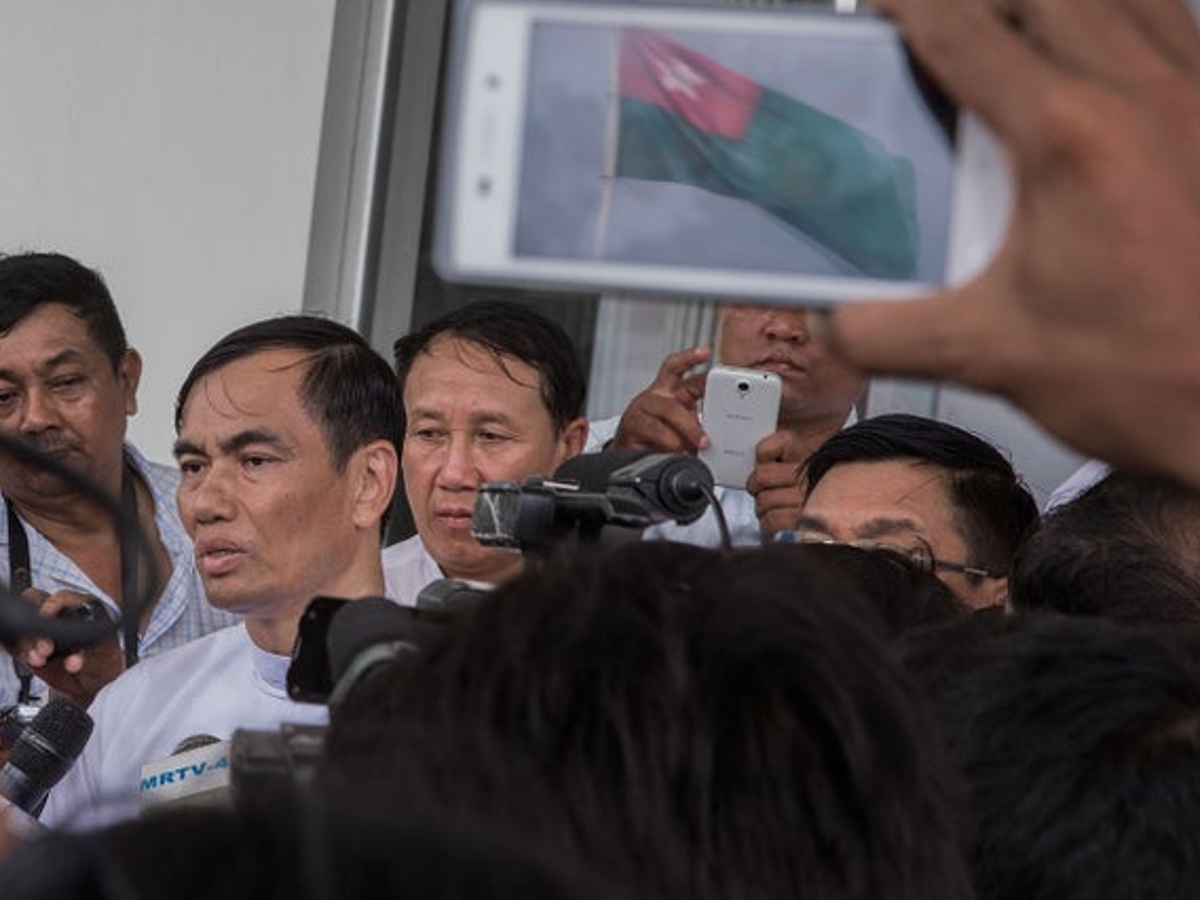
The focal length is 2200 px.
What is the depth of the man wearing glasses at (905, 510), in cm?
333.0
